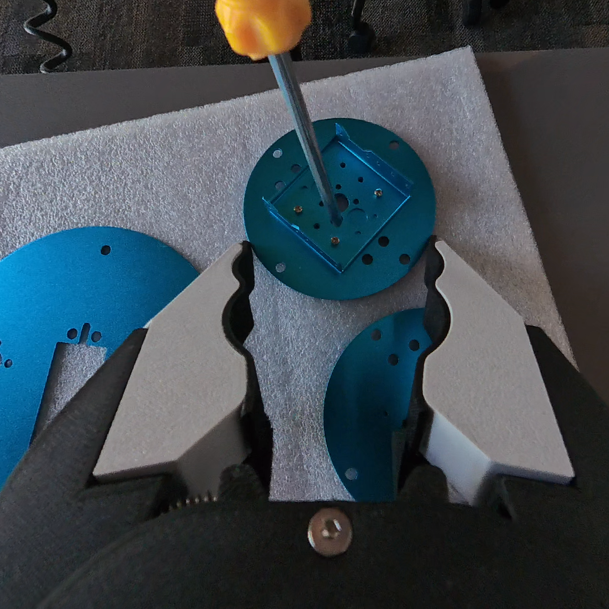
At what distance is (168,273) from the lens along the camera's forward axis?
0.517 feet

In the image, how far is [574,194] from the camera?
14.1 centimetres

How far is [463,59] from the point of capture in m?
0.153

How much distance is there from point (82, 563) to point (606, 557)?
0.072 meters

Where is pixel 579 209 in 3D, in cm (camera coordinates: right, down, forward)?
(11.6, -4.1, 14.0)

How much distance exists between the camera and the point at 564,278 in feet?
0.453

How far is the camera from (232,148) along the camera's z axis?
0.537 ft

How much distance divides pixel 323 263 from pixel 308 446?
6.9 cm

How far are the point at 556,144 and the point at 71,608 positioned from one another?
0.649 ft

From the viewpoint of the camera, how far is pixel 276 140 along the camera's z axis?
16.1cm

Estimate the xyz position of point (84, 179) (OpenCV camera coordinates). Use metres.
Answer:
(-0.097, -0.058, 0.172)

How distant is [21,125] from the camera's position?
18.3 cm

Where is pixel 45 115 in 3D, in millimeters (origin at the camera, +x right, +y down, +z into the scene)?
(-122, -92, 182)

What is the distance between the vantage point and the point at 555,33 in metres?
0.856

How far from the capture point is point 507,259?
0.461 feet

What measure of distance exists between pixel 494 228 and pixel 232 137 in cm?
12.1
